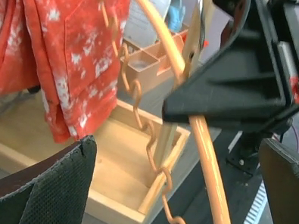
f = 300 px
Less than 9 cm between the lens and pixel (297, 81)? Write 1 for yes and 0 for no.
0
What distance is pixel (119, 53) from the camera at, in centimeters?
About 57.4 cm
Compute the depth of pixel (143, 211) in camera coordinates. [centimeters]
About 49.2 cm
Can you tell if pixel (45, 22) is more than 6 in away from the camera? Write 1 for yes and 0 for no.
1
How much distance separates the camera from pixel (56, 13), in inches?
About 15.0 in
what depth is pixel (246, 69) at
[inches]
About 8.5 in
